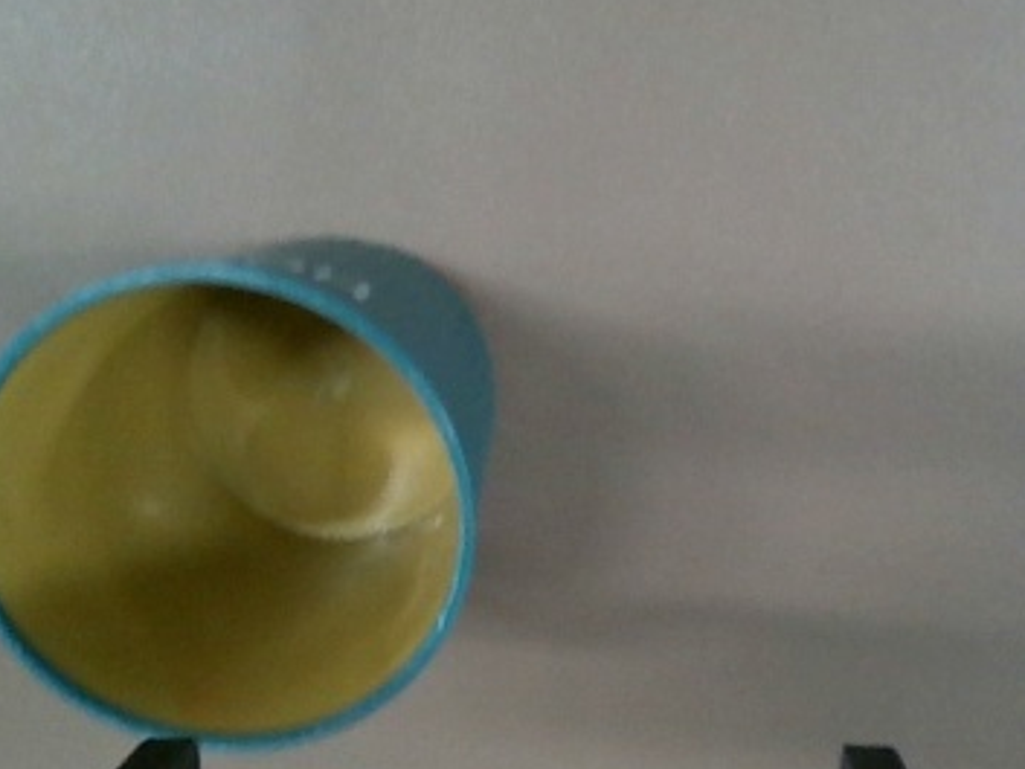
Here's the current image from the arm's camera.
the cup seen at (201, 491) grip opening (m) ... 0.114
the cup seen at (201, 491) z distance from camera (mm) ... 262
